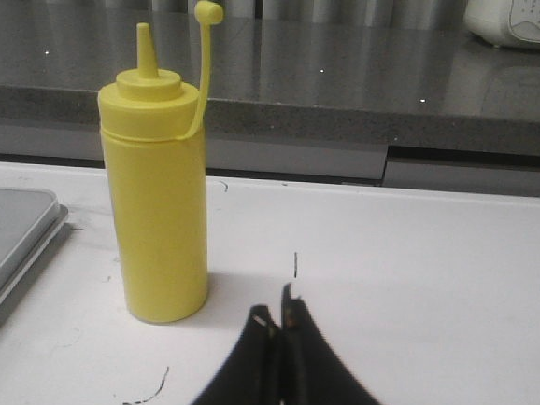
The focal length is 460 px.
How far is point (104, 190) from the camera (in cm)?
50.2
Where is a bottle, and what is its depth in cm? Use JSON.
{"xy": [152, 111], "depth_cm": 25.6}
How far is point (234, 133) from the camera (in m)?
0.520
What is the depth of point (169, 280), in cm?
31.6
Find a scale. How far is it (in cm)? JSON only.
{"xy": [17, 221], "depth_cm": 37.7}
